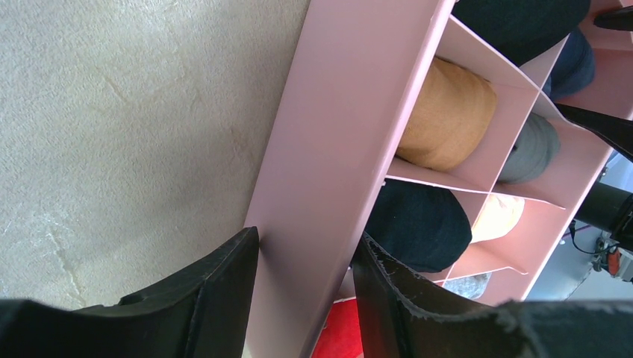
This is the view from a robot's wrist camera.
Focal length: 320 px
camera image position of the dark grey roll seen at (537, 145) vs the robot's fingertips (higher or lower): Higher
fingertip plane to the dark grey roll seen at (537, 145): 0.08 metres
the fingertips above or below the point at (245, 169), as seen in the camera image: Below
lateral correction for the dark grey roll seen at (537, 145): Right
